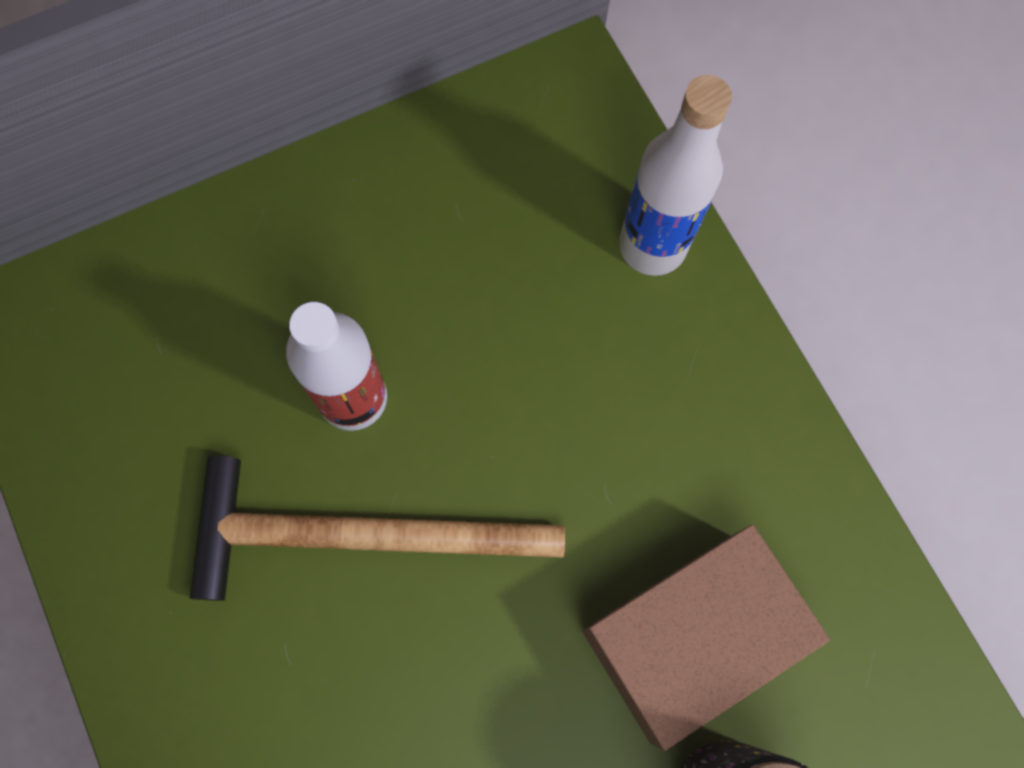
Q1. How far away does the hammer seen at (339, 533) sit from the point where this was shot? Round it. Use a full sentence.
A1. The estimated depth of the hammer seen at (339, 533) from the camera is 75 centimeters.

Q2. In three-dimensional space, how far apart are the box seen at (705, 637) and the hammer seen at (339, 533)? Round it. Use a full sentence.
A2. The distance from the box seen at (705, 637) to the hammer seen at (339, 533) is 29 centimeters.

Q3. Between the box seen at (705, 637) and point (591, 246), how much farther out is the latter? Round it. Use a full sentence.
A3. Measured from the camera, point (591, 246) sits behind the box seen at (705, 637) by 16 centimeters.

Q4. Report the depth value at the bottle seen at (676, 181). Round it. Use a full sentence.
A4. Seen from the camera, the bottle seen at (676, 181) lies at a depth of 69 centimeters.

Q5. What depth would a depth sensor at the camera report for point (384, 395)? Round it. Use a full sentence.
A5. In camera coordinates, point (384, 395) has a depth of 79 centimeters.

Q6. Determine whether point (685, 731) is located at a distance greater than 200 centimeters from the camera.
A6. No

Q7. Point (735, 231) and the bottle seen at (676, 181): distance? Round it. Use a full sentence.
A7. A string stretched from point (735, 231) to the bottle seen at (676, 181) would measure 86 centimeters.

